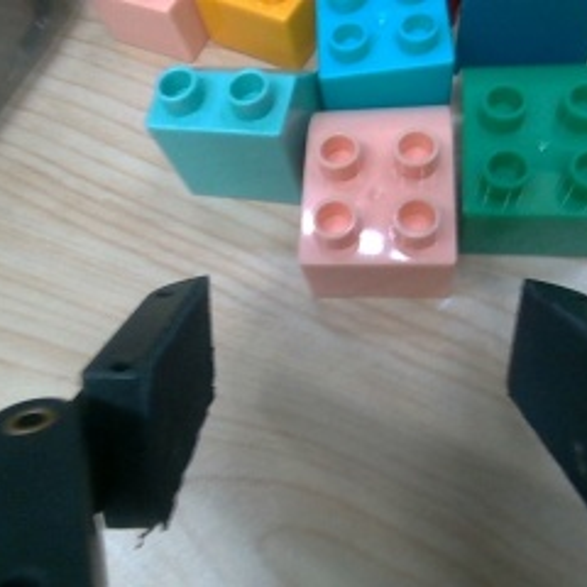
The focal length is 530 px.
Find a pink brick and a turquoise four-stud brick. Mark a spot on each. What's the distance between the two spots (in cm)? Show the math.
Pink brick: pixel (377, 209), depth ≈ 11.0 cm
Turquoise four-stud brick: pixel (228, 116), depth ≈ 11.3 cm
Gap across the image ≈ 3.7 cm
Depth gap = 11.3 - 11.0 = 0.3 cm
Straight-line distance = √(gap across the image² + depth gap²) = √(3.7² + 0.3²) = 3.7 cm
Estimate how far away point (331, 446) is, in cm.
11.3
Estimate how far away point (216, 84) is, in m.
0.116
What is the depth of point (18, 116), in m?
0.163
